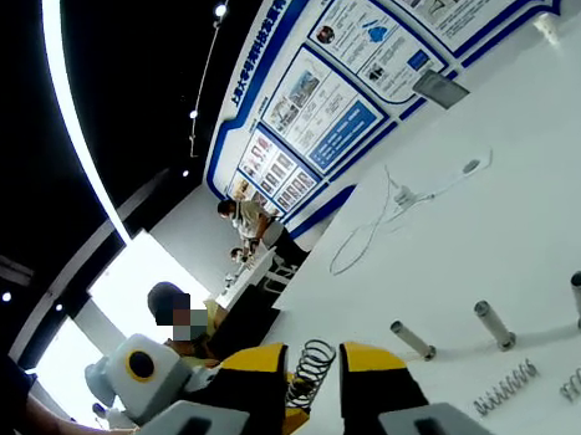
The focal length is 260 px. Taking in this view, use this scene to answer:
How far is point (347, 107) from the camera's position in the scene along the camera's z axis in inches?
90.94

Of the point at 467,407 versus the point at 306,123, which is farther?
the point at 306,123

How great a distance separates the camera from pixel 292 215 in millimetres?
4107

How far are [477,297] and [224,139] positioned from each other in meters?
3.916

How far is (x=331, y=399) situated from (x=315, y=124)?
2719 millimetres

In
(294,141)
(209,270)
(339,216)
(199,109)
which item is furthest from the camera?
(209,270)

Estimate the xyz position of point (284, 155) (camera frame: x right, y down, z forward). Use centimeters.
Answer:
(-8.6, -78.4, 327.7)

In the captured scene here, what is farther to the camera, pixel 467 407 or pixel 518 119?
pixel 518 119

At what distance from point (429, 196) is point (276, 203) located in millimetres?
3695

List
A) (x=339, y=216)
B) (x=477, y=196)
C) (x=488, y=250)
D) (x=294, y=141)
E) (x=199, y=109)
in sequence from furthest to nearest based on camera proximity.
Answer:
(x=199, y=109)
(x=294, y=141)
(x=339, y=216)
(x=477, y=196)
(x=488, y=250)

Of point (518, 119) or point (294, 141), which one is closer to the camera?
point (518, 119)

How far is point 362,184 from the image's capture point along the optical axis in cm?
115.2

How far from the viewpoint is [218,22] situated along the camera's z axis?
212.3 cm

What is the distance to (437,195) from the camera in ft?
1.458

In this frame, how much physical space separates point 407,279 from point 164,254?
4726mm

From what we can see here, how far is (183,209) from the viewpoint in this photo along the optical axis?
4851mm

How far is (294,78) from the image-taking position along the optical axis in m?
2.399

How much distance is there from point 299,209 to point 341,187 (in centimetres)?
96.2

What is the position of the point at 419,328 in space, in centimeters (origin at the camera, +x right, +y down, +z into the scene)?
(14.1, 12.4, 24.5)

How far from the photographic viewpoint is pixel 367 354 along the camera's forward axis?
90 mm

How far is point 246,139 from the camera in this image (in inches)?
136.33

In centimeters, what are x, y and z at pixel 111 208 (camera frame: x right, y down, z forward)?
(-228.5, -12.5, 276.1)

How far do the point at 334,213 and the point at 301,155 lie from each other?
3.027ft
